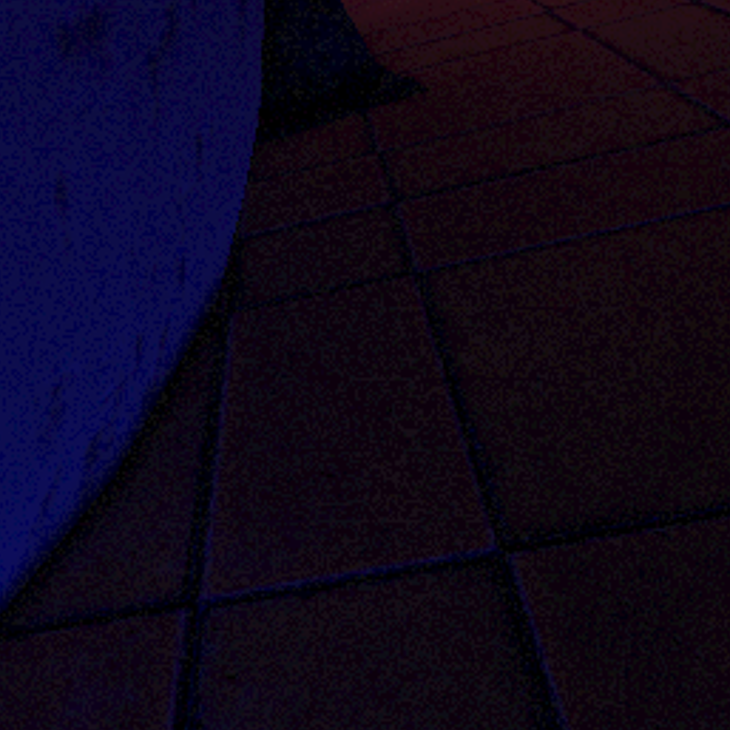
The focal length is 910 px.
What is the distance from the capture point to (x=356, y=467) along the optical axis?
61.1 inches

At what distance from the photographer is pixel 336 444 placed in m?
1.61

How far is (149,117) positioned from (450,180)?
1.31 metres

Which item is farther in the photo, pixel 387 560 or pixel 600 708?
pixel 387 560

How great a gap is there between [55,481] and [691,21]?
2914mm

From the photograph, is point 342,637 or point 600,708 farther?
point 342,637

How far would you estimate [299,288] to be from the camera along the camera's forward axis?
84.5 inches

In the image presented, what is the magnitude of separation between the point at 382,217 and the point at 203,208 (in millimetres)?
756

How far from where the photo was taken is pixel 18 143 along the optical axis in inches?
40.3

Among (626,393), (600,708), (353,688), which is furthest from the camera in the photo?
(626,393)

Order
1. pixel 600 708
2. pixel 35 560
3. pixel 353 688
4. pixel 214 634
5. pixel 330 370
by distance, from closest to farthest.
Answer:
pixel 600 708 → pixel 353 688 → pixel 214 634 → pixel 35 560 → pixel 330 370

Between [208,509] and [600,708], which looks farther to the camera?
[208,509]

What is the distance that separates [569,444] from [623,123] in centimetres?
142

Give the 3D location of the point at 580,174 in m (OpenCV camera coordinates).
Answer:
(0.54, -0.50, 2.37)

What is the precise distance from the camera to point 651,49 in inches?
123

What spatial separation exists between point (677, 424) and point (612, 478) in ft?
0.51

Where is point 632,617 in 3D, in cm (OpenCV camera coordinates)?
(31, 29, 122)

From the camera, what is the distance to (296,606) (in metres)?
1.32

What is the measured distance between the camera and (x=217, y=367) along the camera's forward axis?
6.27 feet

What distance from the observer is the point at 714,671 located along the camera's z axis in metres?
1.14

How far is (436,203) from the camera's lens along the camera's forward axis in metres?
2.41

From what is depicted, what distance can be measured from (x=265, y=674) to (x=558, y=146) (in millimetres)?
1795

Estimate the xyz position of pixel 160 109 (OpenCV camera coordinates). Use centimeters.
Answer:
(-33, -41, 139)
